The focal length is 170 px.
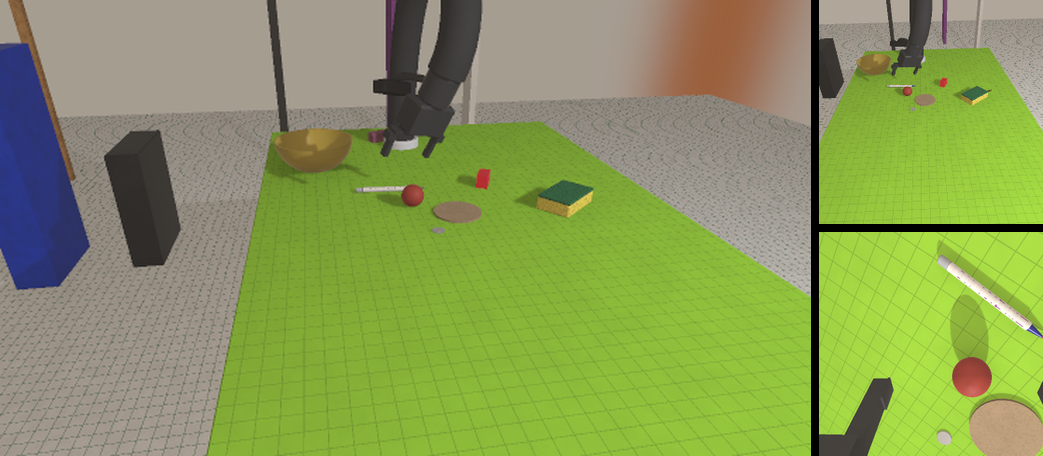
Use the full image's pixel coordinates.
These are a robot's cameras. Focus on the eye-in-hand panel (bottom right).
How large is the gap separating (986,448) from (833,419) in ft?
0.837

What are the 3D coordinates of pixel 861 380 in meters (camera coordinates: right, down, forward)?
(-0.103, 0.054, 0.269)

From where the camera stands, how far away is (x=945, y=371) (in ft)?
0.711

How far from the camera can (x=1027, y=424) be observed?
19.1 centimetres

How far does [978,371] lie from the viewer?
6.44 inches

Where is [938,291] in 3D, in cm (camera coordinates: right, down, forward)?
(1.0, -6.1, 19.6)

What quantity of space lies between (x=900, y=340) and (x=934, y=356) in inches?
2.03

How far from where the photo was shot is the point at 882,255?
21.0cm

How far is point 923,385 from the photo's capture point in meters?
0.233

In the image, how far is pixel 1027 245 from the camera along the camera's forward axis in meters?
0.154

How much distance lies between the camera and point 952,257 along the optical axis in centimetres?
18.2

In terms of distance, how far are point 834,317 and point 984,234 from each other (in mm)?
224

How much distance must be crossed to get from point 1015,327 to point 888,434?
0.805 feet

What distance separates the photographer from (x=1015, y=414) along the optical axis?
0.634 ft
